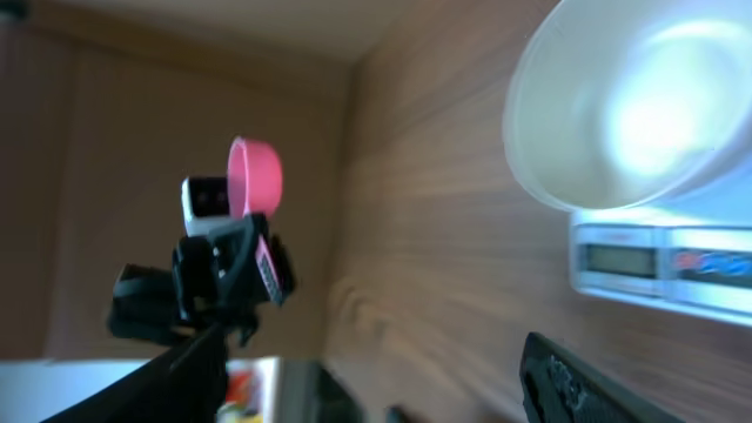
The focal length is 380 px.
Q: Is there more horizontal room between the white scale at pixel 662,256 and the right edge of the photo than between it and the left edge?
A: no
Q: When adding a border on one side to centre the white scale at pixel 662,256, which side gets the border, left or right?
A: right
